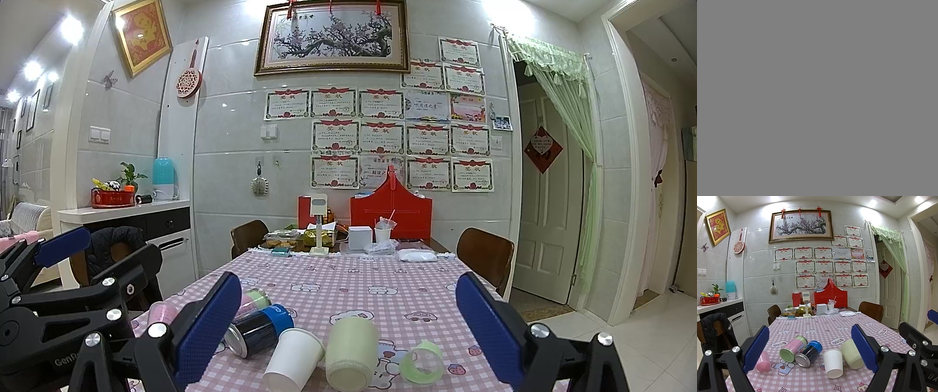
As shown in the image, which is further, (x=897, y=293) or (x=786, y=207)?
(x=897, y=293)

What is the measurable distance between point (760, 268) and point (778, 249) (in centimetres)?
36.4

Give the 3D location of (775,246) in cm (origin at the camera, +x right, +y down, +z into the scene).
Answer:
(-59.3, -69.1, 141.5)

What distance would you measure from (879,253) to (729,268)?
10.048ft

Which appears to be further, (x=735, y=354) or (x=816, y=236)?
(x=816, y=236)

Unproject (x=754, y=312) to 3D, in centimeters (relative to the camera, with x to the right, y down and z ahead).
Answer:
(-92.9, 27.6, 144.2)

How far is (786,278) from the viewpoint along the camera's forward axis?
1464 mm

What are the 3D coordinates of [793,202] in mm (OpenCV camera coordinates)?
(-382, -1555, 1376)

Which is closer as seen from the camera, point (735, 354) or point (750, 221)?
point (735, 354)

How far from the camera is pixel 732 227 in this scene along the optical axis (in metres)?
1.270

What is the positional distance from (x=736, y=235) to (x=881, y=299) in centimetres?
322.6

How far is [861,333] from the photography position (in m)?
0.094

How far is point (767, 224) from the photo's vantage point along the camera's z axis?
1.369 metres

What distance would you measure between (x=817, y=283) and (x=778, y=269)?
0.580m

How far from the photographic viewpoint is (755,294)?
1.430 m

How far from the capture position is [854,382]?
9.53 inches

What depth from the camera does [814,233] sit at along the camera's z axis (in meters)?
1.447

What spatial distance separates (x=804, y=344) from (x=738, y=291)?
1501 millimetres

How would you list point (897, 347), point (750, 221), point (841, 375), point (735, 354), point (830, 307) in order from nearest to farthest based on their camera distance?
point (735, 354) → point (841, 375) → point (897, 347) → point (830, 307) → point (750, 221)

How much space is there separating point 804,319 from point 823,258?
3.099ft

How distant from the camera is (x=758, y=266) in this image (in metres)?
1.409

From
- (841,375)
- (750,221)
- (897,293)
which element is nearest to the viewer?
(841,375)

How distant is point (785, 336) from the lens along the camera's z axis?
1.926 feet
